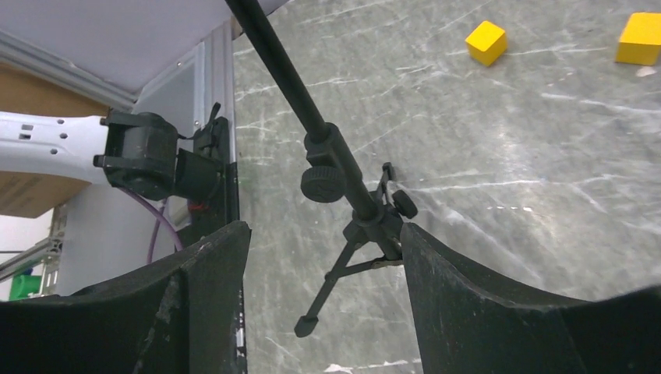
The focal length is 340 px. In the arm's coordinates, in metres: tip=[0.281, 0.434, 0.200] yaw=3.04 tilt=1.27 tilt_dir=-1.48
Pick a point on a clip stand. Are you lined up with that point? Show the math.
Clip stand: at (331, 181)
Spot straight below the gripper: (440, 267)
Gap right in the image ≈ -0.004 m
Gap up in the image ≈ 0.026 m
Image right, in the arm's axes = (cos(yaw), sin(yaw)) = (cos(3.04), sin(3.04)) = (-0.995, 0.101)
Image up, in the arm's axes = (-sin(yaw), cos(yaw)) = (-0.101, -0.995)
Move = gap right * image right + gap up * image up = -0.004 * (-0.995, 0.101) + 0.026 * (-0.101, -0.995) = (0.001, -0.026) m
Goal = tip + move = (0.281, 0.434) + (0.001, -0.026) = (0.282, 0.408) m
Distance to move = sqrt(0.001^2 + (-0.026)^2) = 0.026 m
Lined up (within 0.02 m)? 0.026 >= 0.02, so no
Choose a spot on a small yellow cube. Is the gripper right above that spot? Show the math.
Small yellow cube: at (487, 38)
Spot straight below the gripper: (440, 267)
Gap right in the image ≈ 0.070 m
Gap up in the image ≈ 0.196 m
Image right, in the arm's axes = (cos(yaw), sin(yaw)) = (cos(3.04), sin(3.04)) = (-0.995, 0.101)
Image up, in the arm's axes = (-sin(yaw), cos(yaw)) = (-0.101, -0.995)
Move = gap right * image right + gap up * image up = 0.070 * (-0.995, 0.101) + 0.196 * (-0.101, -0.995) = (-0.089, -0.188) m
Goal = tip + move = (0.281, 0.434) + (-0.089, -0.188) = (0.192, 0.246) m
Distance to move = sqrt((-0.089)^2 + (-0.188)^2) = 0.208 m
Lined up (within 0.02 m)? 0.208 >= 0.02, so no
